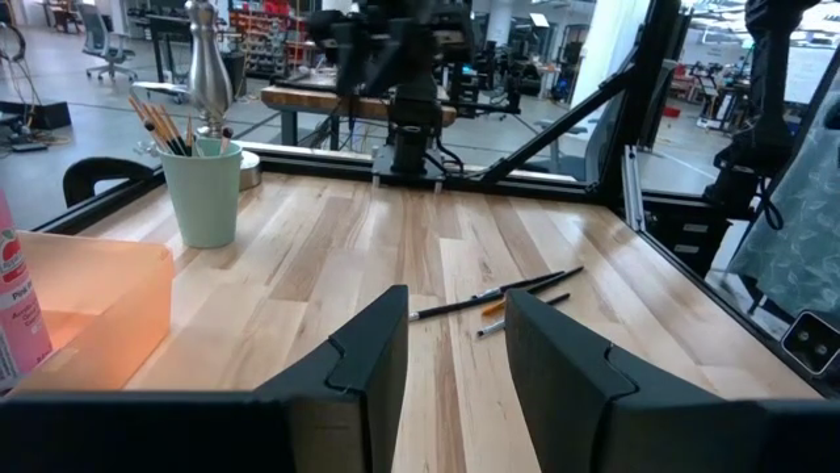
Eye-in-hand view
Is the green cup to your left, gripper-wise? True or false?
=> True.
How far above or below the gripper's pointing line is the pink bottle in the wrist camera image? Answer in millimeters. Reply in plain English.
=> Approximately 88 millimeters down.
What lateral correction lines the TCP up with the pink bottle? Answer in millimeters. Reply in plain English.
=> Something like 256 millimeters left.
